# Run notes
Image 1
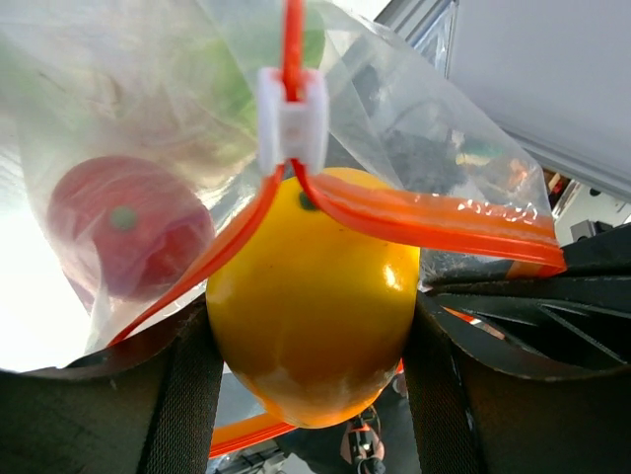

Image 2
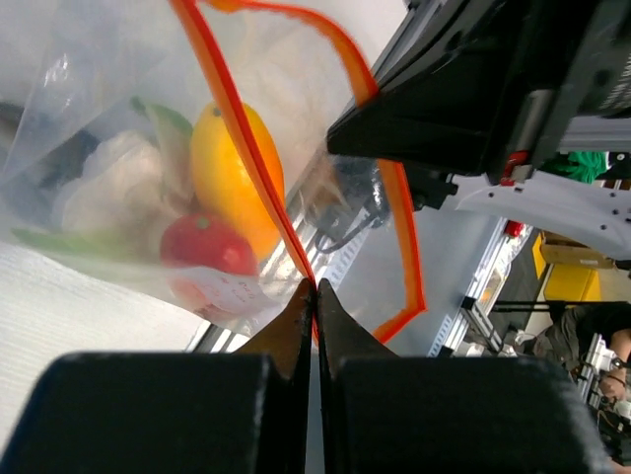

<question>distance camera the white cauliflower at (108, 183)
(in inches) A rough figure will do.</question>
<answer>about 12 in</answer>
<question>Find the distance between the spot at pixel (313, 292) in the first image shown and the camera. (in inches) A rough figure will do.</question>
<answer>about 4 in</answer>
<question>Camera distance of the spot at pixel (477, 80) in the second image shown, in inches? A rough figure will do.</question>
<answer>about 6 in</answer>
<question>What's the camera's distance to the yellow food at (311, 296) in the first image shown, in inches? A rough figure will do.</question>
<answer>about 4 in</answer>
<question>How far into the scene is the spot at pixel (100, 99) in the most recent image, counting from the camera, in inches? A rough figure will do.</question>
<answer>about 12 in</answer>
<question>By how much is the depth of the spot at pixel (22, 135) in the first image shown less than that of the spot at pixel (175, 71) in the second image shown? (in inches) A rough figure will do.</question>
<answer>6 in</answer>
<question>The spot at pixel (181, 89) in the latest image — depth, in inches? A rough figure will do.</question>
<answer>about 13 in</answer>
